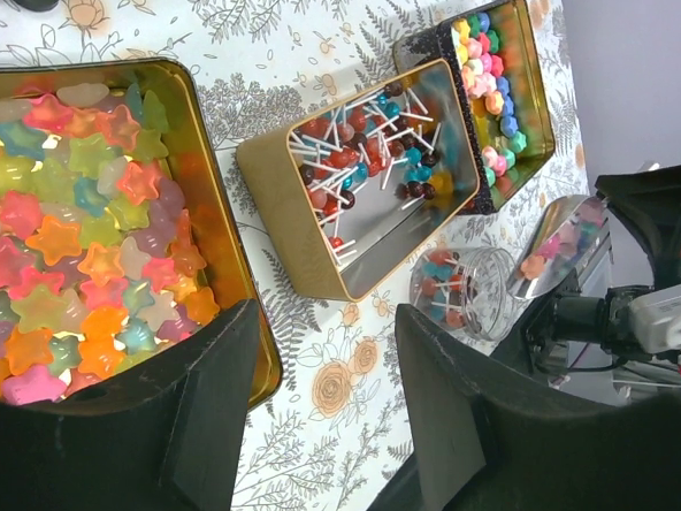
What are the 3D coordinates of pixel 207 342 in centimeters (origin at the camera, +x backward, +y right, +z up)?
(-10.3, -3.1, -2.0)

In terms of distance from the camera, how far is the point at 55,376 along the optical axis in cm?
19.7

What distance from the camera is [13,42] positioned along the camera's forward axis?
7.75 inches

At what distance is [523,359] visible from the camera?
578 millimetres

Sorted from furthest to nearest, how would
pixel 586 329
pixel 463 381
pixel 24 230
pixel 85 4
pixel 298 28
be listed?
pixel 586 329
pixel 298 28
pixel 85 4
pixel 24 230
pixel 463 381

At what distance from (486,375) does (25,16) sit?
244 millimetres

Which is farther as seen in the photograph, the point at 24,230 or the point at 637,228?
the point at 637,228

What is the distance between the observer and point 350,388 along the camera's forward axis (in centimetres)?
35.0

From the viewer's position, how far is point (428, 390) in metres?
0.10

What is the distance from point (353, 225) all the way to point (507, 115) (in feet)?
0.88

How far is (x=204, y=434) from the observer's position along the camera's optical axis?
0.09m

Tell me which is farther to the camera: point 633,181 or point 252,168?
point 633,181

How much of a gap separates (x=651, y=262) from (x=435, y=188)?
185 millimetres

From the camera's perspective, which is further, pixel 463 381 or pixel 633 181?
pixel 633 181

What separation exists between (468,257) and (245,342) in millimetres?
307

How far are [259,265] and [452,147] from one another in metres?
0.21

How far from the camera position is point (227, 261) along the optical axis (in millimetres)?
236

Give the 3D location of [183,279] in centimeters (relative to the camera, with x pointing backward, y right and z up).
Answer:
(-24.2, -8.5, -1.3)

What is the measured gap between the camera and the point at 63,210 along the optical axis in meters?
0.20

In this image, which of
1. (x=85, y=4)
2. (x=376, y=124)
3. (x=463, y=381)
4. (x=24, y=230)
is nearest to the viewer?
(x=463, y=381)

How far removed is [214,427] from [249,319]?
0.04m

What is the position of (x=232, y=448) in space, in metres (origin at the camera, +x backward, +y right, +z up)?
(-0.114, -0.027, -0.049)

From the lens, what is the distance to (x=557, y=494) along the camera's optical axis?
0.05m
